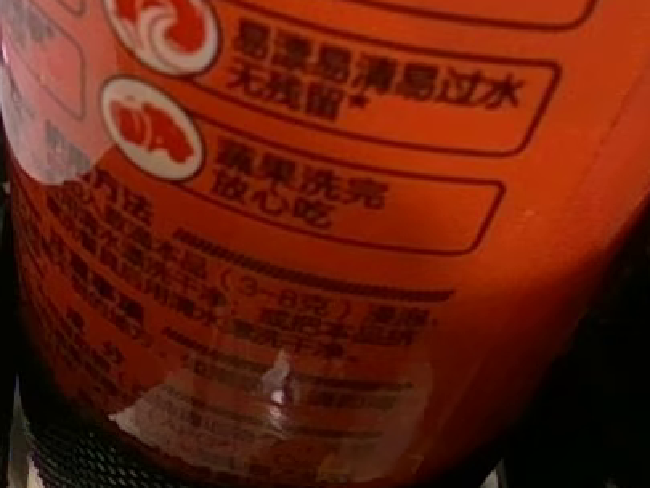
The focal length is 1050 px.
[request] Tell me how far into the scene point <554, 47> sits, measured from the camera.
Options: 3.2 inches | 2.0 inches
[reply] 2.0 inches
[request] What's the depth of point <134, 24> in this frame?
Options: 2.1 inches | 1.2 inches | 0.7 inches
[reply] 2.1 inches
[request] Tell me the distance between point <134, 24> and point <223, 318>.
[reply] 0.8 inches
